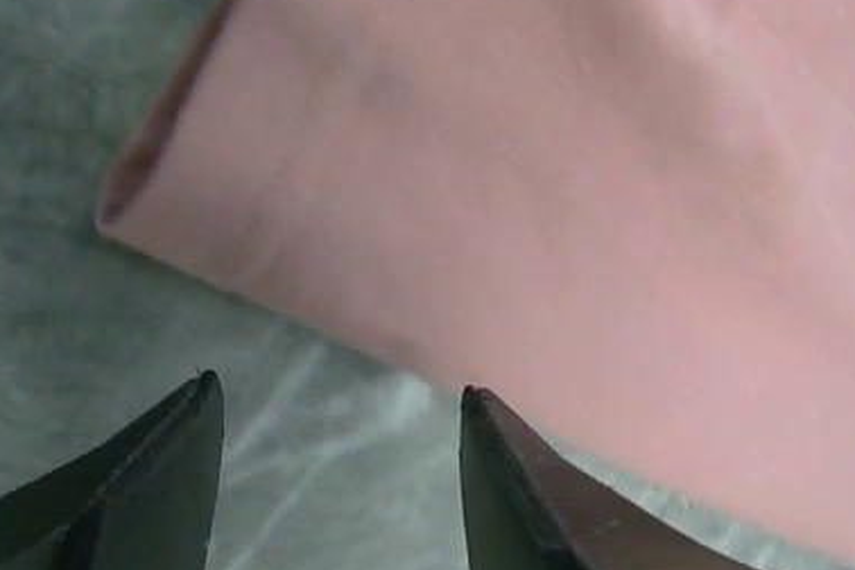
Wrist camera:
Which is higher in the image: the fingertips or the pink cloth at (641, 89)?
the pink cloth at (641, 89)

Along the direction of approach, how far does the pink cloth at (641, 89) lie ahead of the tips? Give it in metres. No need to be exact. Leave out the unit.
0.07

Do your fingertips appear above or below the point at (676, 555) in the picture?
above

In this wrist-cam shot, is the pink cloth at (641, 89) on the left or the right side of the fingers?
right

